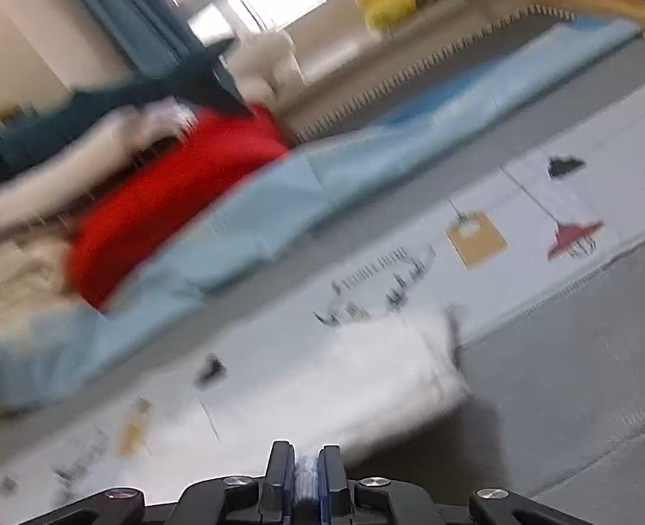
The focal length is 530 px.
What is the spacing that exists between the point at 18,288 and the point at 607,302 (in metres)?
1.240

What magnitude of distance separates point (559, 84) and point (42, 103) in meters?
1.365

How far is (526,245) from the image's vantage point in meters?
0.577

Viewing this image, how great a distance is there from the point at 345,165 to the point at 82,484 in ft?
2.319

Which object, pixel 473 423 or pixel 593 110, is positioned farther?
pixel 593 110

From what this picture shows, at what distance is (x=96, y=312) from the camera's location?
1164 millimetres

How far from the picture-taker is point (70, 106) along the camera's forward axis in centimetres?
116.2

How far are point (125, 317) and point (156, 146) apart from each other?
1.246 feet

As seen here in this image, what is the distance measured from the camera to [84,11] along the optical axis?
5.852ft

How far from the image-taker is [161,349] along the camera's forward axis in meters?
0.967

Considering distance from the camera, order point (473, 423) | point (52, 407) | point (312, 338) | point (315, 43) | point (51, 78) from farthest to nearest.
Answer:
point (315, 43) → point (51, 78) → point (52, 407) → point (312, 338) → point (473, 423)

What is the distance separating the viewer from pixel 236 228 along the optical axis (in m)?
1.005

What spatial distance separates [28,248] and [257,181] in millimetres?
615

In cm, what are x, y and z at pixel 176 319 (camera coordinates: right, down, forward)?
(-28.7, 10.9, 102.6)

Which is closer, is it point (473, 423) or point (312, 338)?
point (473, 423)

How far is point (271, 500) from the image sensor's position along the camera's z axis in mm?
89

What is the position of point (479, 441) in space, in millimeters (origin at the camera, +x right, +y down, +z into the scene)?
(132, 146, 417)

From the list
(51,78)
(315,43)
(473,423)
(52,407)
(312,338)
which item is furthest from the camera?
(315,43)

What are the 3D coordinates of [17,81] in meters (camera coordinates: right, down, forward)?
(-0.903, -0.575, 1.364)

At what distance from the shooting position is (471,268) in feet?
1.995

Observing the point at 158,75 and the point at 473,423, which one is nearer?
the point at 473,423

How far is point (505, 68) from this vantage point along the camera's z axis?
0.986 metres

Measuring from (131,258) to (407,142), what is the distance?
0.608 meters
